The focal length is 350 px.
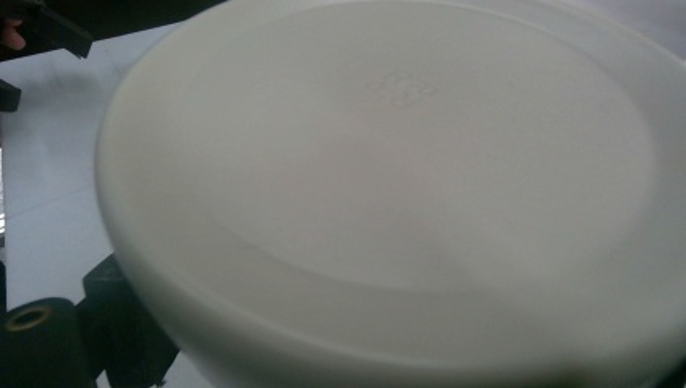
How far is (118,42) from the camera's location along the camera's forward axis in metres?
0.41

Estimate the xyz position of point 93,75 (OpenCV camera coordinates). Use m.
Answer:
(-0.259, -0.123, 0.363)

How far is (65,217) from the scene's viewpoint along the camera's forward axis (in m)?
0.24

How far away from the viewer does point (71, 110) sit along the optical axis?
12.73 inches

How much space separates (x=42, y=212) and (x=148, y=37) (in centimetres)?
25.9

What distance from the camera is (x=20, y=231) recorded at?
0.23 metres

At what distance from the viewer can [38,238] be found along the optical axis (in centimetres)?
23.0

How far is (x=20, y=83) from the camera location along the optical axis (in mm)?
352

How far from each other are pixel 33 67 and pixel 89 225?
0.851ft

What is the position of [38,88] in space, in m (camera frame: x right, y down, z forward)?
(-0.302, -0.105, 0.347)

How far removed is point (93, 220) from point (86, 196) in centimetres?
2.7

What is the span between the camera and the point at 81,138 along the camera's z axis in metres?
0.30

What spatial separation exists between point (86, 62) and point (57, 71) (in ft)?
0.09

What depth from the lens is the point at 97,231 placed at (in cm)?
23.3

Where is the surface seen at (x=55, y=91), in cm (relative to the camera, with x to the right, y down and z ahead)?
(-28.2, -10.1, 34.3)

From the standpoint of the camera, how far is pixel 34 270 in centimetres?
21.4
